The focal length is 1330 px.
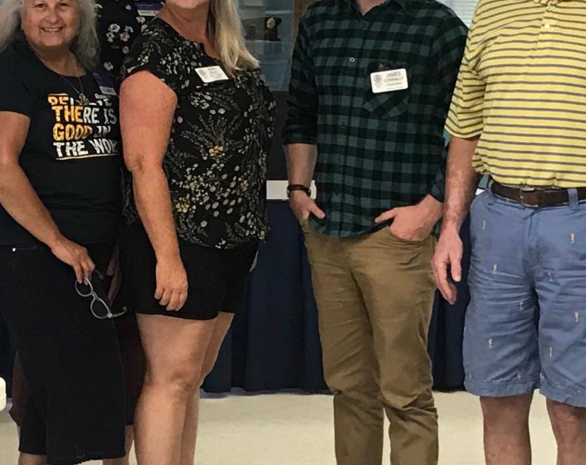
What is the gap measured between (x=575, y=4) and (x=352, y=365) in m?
1.02

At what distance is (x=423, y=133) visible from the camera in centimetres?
292

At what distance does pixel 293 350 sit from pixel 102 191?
1.80 m

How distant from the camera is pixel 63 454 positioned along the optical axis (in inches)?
116

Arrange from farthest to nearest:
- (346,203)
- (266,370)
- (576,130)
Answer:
(266,370), (346,203), (576,130)

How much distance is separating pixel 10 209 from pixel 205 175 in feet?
1.41

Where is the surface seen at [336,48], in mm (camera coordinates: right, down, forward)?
(97, -412, 2967)

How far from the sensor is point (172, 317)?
2.95 metres

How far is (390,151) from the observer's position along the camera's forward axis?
2.92 metres

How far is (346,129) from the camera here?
2955 mm

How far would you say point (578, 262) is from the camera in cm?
255

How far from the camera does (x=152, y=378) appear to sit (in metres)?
3.02

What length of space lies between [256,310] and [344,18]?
5.57ft

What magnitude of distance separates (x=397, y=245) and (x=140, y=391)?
0.74 meters

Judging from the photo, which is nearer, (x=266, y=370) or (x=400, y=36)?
(x=400, y=36)

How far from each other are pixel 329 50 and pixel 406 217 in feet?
1.36

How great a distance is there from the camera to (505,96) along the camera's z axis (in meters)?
2.60

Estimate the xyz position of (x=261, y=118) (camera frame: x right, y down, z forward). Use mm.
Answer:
(-72, -256, 2990)

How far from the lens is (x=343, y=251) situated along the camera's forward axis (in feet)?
9.89

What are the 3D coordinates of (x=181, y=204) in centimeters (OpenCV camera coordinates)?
(-24, -6, 289)

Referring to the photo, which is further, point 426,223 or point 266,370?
point 266,370

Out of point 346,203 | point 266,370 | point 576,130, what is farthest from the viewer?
point 266,370

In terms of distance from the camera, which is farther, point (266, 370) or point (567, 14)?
point (266, 370)
